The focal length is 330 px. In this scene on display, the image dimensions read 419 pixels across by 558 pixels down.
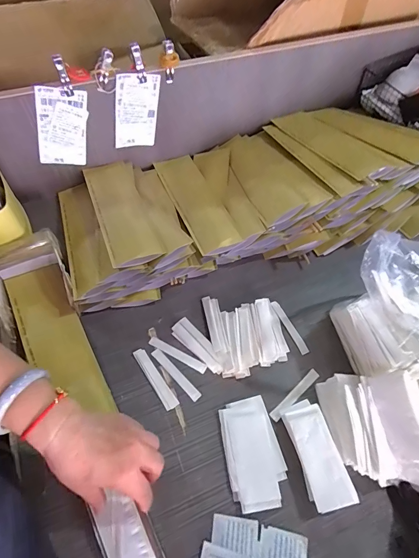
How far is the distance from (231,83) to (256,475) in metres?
0.598

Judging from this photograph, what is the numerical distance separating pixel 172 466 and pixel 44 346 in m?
0.237

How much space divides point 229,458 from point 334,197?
40.8 centimetres

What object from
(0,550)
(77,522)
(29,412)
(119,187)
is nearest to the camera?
(0,550)

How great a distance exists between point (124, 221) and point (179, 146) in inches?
9.67

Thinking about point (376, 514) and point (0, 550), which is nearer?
point (0, 550)

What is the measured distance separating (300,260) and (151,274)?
259mm

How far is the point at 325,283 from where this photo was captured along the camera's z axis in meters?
0.545

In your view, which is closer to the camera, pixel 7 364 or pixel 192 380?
pixel 7 364

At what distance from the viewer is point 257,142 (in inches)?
26.56

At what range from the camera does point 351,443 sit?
0.413 meters

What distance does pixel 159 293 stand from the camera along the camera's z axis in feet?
1.736

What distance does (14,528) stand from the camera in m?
0.288

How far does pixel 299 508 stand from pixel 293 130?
63.1 cm

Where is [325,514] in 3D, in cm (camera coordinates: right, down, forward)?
(13.2, 27.0, 39.5)

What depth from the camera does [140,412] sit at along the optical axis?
1.454 ft

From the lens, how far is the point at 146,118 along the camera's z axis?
0.580m

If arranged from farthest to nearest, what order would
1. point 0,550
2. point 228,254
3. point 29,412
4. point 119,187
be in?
point 119,187, point 228,254, point 29,412, point 0,550

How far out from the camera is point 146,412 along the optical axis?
44.4cm

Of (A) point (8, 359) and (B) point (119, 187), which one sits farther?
(B) point (119, 187)

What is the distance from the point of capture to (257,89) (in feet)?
1.941

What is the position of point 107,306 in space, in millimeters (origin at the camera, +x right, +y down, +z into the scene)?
(-158, 42, 511)

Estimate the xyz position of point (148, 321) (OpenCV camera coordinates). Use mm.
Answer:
(-94, 64, 510)
